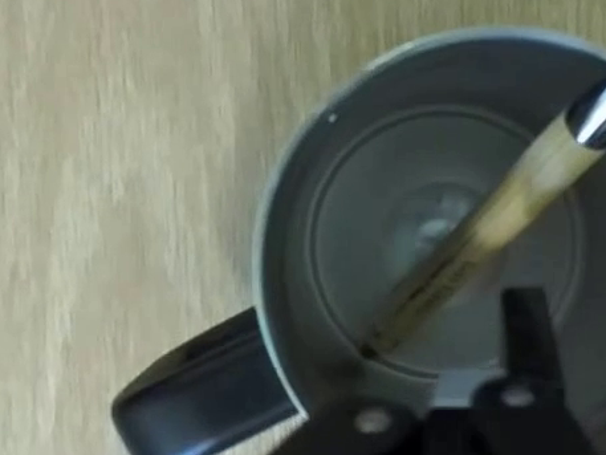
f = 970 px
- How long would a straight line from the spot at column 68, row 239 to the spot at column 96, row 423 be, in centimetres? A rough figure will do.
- Approximately 5 centimeters.
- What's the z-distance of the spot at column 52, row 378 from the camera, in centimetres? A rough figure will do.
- 27 centimeters from the camera.
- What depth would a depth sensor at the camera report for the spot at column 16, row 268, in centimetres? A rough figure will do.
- I'd say 27 centimeters.
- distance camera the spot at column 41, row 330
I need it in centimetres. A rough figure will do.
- 27 centimeters from the camera.
